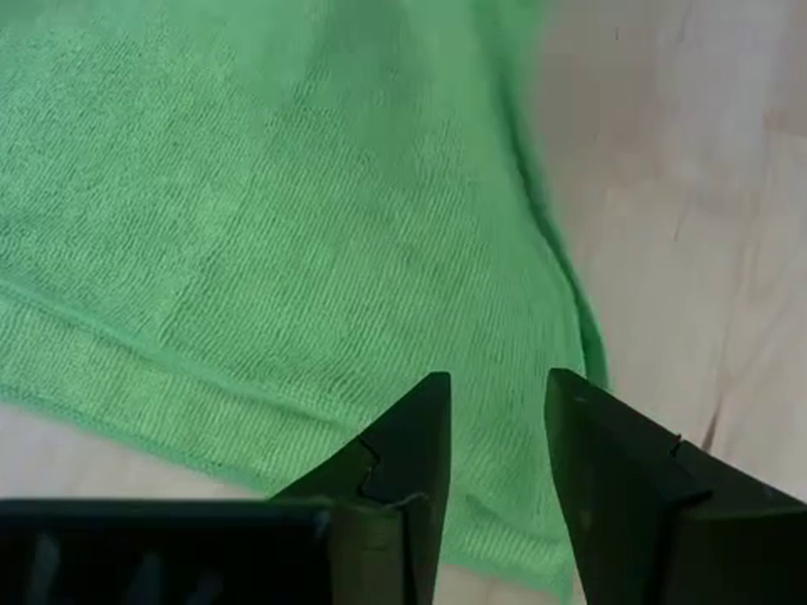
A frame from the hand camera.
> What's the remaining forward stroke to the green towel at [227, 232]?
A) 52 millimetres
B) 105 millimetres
B)
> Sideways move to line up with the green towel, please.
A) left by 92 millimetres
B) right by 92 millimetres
A)
